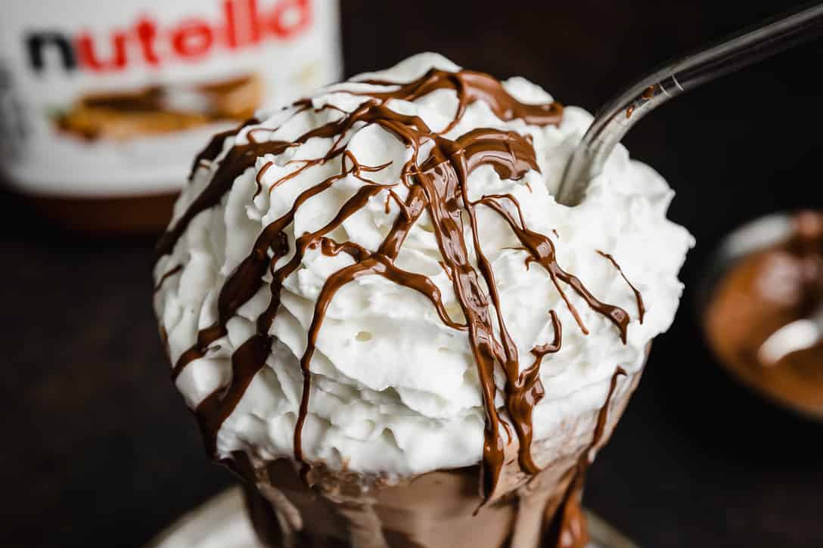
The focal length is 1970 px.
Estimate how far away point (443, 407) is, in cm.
34.5
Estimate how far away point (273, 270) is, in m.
0.352
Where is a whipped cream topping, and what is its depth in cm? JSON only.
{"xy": [404, 299], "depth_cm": 34.7}
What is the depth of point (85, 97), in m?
0.533
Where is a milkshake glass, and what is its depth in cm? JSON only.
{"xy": [416, 419], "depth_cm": 34.7}
